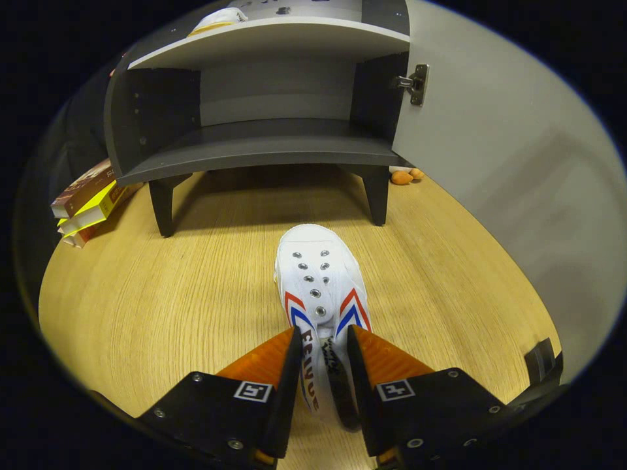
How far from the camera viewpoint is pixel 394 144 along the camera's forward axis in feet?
0.661

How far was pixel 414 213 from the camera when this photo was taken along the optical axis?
30.1 cm

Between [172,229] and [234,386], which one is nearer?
[234,386]

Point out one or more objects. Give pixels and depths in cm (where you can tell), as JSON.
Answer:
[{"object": "shoe cabinet", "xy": [268, 153], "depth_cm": 18.0}, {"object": "metal hinge", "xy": [416, 83]}, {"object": "white sneaker", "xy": [321, 274]}]

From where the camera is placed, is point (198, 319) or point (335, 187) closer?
point (198, 319)

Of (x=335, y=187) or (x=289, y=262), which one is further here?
(x=335, y=187)

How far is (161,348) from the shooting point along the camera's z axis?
0.133 metres

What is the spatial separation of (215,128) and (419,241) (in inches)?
15.21

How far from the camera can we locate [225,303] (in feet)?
0.583

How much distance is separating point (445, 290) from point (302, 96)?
449 mm

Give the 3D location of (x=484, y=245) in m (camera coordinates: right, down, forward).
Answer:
(0.257, 0.016, 0.247)

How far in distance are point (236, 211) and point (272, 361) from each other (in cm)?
23.6

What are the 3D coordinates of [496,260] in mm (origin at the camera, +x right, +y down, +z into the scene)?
(261, 38, 223)

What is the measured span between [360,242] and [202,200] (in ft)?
0.822

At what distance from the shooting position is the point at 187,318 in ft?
0.530

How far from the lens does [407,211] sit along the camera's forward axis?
303 mm

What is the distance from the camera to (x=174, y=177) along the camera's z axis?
21.0 cm

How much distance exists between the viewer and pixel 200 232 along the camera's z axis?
25.0 cm
